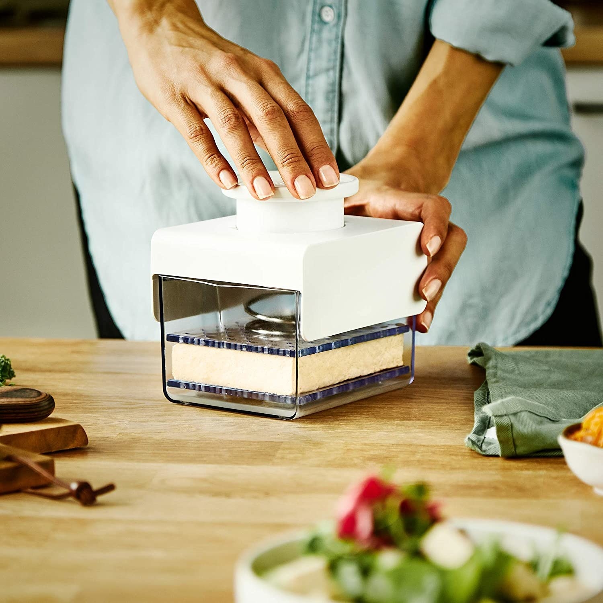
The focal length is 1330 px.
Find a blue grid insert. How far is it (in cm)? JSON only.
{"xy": [283, 343], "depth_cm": 81.7}
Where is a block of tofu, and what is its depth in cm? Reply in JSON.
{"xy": [283, 366], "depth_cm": 81.1}
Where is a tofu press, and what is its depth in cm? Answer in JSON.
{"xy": [286, 304], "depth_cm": 81.1}
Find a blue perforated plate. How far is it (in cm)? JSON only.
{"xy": [292, 398], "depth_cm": 81.5}
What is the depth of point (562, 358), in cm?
93.1
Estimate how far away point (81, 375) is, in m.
0.928
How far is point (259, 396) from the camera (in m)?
0.826
